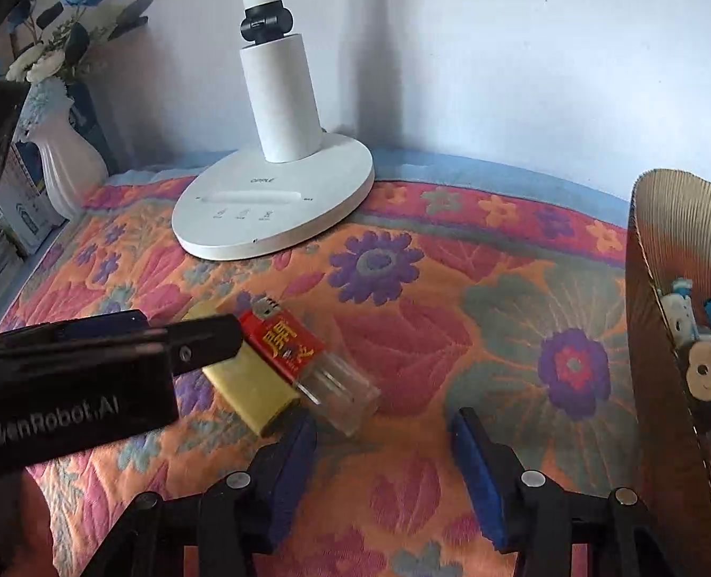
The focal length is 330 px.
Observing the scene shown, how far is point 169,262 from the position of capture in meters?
0.204

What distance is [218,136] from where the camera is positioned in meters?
0.346

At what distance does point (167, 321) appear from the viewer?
0.551ft

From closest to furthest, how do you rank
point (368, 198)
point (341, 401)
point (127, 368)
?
point (127, 368) → point (341, 401) → point (368, 198)

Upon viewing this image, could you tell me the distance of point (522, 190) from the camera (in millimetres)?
208

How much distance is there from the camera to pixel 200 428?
0.404 ft

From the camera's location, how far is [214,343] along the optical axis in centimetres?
11.3

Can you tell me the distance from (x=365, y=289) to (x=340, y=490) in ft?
0.316

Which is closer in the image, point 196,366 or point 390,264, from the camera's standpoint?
point 196,366

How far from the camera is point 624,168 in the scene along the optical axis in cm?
20.8

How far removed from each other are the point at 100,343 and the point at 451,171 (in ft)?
0.794

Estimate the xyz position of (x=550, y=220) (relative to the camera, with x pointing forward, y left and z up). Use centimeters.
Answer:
(18.4, -12.5, 4.8)

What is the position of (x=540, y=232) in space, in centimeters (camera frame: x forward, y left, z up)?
(17.8, -11.3, 3.8)

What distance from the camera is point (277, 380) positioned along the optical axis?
125 millimetres

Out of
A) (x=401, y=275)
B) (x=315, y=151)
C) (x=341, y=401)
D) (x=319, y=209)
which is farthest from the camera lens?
(x=315, y=151)

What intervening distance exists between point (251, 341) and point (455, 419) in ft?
0.304

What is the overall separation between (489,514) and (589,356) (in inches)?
4.03

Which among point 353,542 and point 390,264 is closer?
point 353,542

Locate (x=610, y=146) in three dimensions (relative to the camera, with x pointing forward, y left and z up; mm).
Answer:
(203, -216, 136)

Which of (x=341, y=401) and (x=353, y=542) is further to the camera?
(x=341, y=401)

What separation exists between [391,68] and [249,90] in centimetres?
12.1

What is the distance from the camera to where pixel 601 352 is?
12.3 cm

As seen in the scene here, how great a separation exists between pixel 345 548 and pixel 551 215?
0.219 m
